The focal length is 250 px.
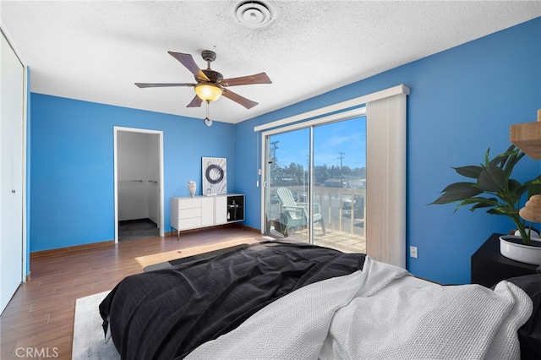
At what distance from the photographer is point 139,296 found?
4.48ft

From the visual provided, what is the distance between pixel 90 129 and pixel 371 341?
486cm

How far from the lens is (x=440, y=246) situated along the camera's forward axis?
2.55 m

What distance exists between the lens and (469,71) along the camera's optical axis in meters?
2.34

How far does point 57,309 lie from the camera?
2236 millimetres

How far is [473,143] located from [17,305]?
14.8 ft

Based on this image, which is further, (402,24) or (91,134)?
(91,134)

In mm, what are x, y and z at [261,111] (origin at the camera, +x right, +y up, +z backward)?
(-174, 1335, -4852)

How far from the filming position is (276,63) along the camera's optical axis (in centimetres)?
273

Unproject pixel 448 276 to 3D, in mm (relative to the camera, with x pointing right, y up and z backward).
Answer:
(1799, -978, -2500)

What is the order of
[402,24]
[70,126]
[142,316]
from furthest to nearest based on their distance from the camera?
[70,126] → [402,24] → [142,316]

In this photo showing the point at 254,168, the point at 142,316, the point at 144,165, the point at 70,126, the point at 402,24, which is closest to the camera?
the point at 142,316

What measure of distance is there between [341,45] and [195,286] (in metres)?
2.36

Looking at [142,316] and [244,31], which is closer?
[142,316]

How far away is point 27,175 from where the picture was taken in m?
2.86

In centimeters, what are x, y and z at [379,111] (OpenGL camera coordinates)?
(130, 81, -294)

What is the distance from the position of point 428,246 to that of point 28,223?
450 cm

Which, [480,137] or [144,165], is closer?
[480,137]

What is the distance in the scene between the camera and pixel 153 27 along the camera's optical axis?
2.06m

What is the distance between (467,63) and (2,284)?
465cm

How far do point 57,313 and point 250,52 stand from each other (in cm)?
298

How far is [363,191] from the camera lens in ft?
10.9

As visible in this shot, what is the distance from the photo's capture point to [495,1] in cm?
178
